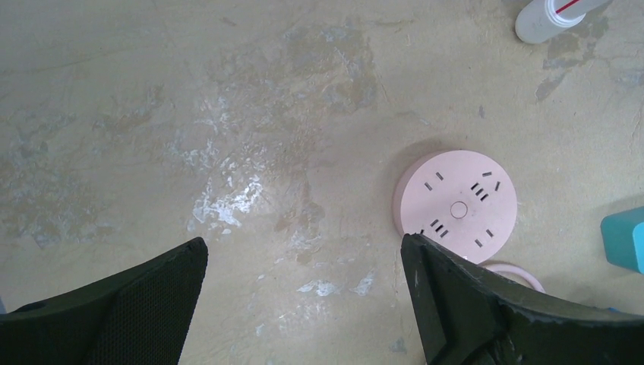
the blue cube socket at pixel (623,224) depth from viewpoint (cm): 28.7
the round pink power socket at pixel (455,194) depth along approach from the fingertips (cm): 9.4
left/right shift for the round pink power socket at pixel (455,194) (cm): right 11.5
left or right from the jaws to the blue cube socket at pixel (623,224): right
